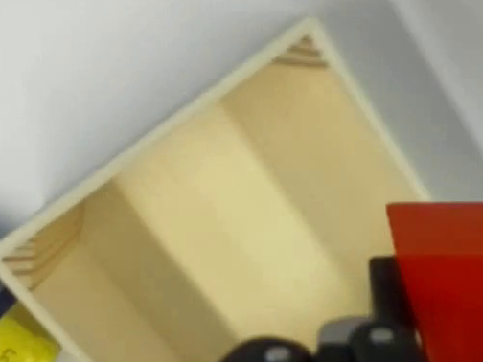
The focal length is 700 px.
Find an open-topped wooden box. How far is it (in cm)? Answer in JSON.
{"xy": [200, 251], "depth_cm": 29.7}
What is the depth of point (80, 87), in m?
0.274
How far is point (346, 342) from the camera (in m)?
0.132
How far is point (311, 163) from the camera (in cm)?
29.1
